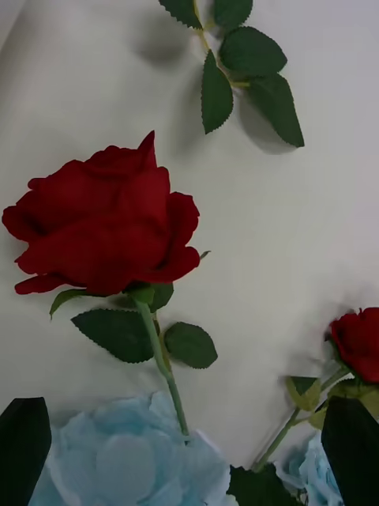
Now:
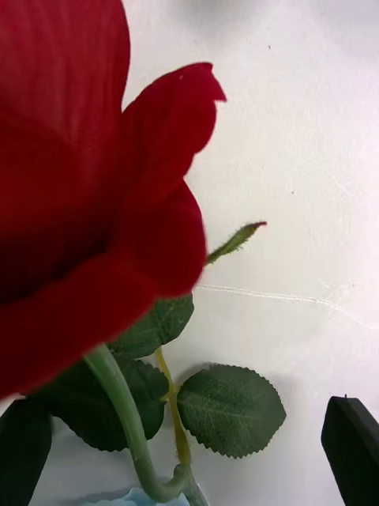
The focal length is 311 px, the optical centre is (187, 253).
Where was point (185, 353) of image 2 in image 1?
[167, 316]
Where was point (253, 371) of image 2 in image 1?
[201, 327]
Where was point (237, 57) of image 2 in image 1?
[196, 173]
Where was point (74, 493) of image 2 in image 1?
[105, 396]
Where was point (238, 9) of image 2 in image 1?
[197, 154]
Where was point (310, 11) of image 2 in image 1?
[228, 153]
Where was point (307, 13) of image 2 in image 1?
[227, 154]
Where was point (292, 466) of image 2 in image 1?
[221, 388]
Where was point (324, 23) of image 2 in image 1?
[234, 158]
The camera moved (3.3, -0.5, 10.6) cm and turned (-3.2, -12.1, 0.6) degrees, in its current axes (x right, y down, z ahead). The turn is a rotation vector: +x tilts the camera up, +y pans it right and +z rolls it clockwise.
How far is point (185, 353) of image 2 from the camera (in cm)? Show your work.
Match in image 1: (167, 316)
Lens distortion: small
Corrected for the turn = (167, 316) rotated by (3.2, 12.1, -0.6) degrees = (234, 298)
Disparity in y = 298 - 353 = -55 px
Pixels from centre = 298 - 253 = 45 px
Depth = (focal length * move down - pixels from centre * move ahead) / disparity = (311 * (-0.5) - 45 * 10.6) / (-55) = (-155.5 - 477) / (-55) = -632.5 / (-55) = 11.5 cm
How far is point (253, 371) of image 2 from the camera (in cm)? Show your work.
Match in image 1: (201, 327)
Lens distortion: small
Corrected for the turn = (201, 327) rotated by (3.2, 12.1, -0.6) degrees = (269, 310)
Disparity in y = 310 - 371 = -61 px
Pixels from centre = 310 - 253 = 57 px
Depth = (focal length * move down - pixels from centre * move ahead) / disparity = (311 * (-0.5) - 57 * 10.6) / (-61) = (-155.5 - 604.2) / (-61) = -759.7 / (-61) = 12.5 cm
